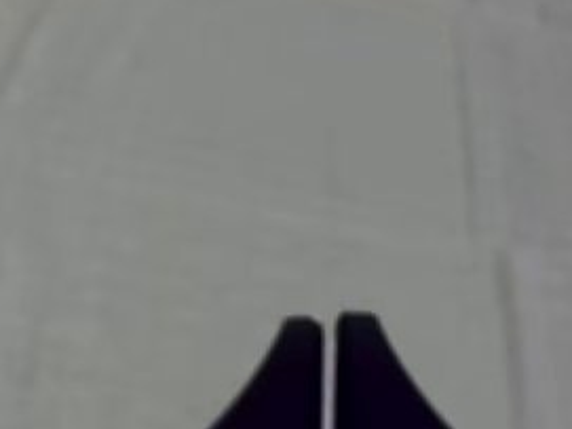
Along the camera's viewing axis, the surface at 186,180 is 13.7 inches out.
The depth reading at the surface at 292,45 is 16.4 inches.
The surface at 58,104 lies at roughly 14.4 inches from the camera.
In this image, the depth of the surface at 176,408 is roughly 10.9 inches.
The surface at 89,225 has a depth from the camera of 12.8 inches.
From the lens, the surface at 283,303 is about 12.4 inches away.
